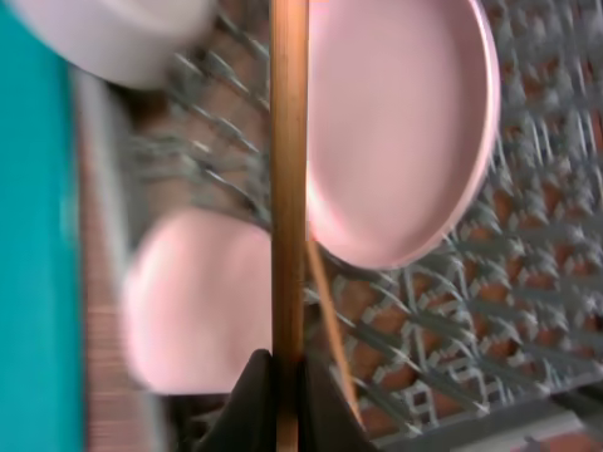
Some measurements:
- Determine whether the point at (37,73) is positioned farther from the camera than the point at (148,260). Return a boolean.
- True
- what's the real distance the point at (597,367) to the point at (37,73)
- ~22.0 inches.
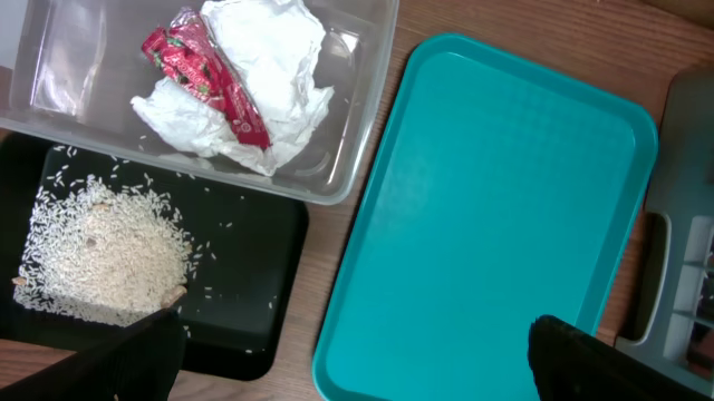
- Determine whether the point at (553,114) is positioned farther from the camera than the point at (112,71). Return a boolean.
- True
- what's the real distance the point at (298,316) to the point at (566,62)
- ~16.1 inches.
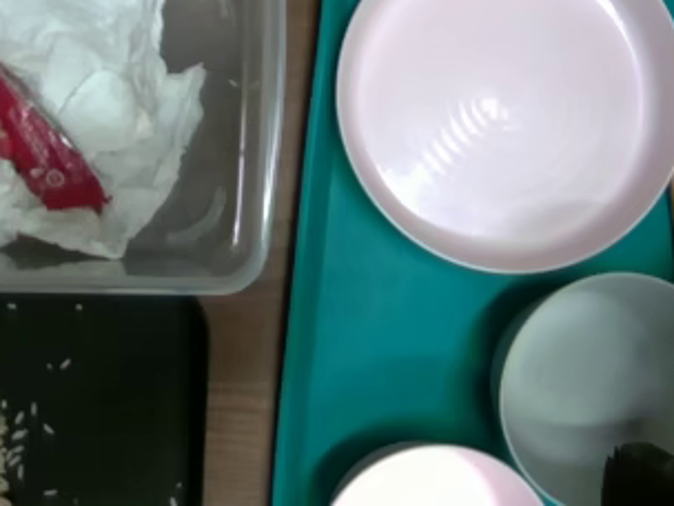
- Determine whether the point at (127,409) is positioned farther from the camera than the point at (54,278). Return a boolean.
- True
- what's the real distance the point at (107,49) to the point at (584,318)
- ~11.3 inches.
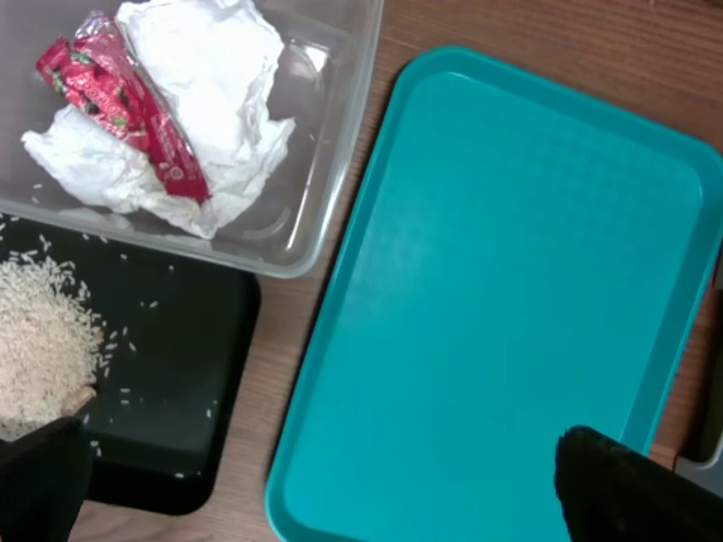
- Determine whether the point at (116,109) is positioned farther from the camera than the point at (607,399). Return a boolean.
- False
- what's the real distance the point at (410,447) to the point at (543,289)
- ~6.7 inches.
